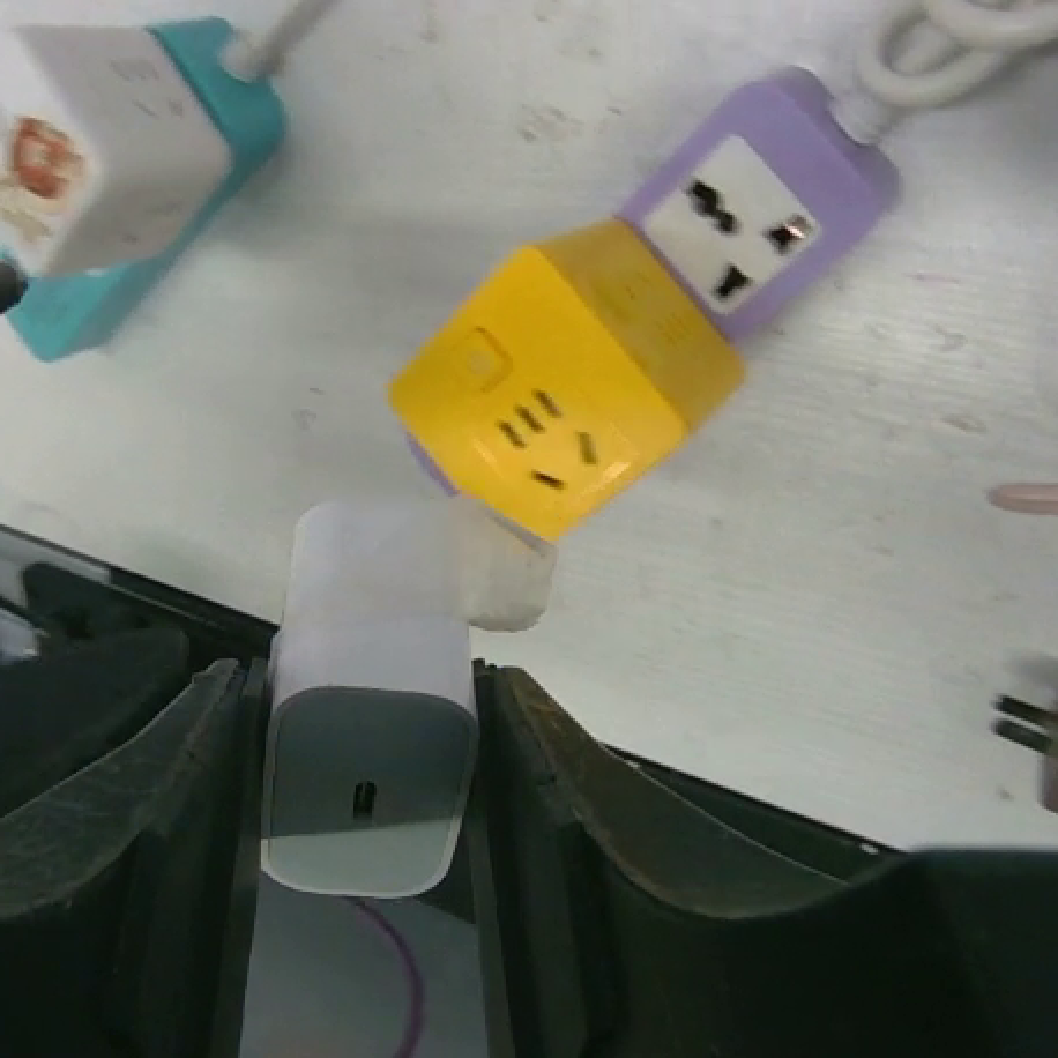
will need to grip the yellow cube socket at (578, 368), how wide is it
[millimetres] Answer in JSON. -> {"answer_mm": 78}
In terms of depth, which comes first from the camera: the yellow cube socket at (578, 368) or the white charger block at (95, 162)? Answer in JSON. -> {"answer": "yellow cube socket"}
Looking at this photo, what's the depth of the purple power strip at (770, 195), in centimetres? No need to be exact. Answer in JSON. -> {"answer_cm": 25}
